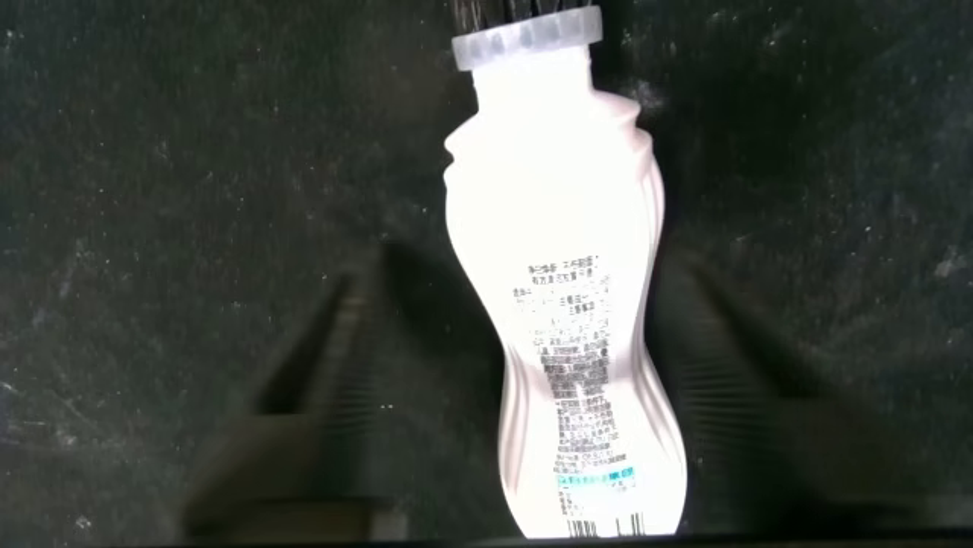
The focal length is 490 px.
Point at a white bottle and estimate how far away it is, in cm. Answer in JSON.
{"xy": [552, 174], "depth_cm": 8.4}
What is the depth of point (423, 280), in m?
0.13
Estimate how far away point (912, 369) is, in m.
0.14
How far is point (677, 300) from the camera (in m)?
0.13
